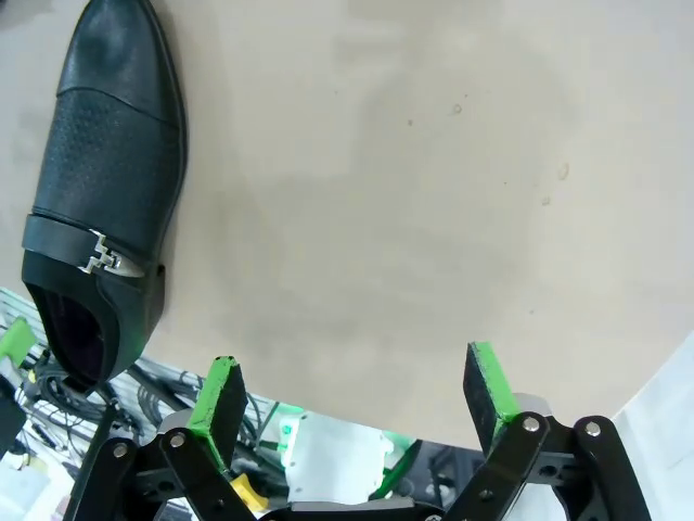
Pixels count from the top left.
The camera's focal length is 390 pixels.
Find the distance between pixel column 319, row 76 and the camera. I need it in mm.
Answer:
Looks like 199 mm.
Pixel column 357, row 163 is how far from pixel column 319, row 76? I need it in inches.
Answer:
Approximately 2.2 in.
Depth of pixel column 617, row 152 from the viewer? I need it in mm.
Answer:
It's 197 mm away.
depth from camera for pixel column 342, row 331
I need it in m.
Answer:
It's roughly 0.298 m from the lens.
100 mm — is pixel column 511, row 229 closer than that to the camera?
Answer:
No
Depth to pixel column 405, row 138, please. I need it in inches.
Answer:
Pixel column 405, row 138 sits about 8.4 in away.
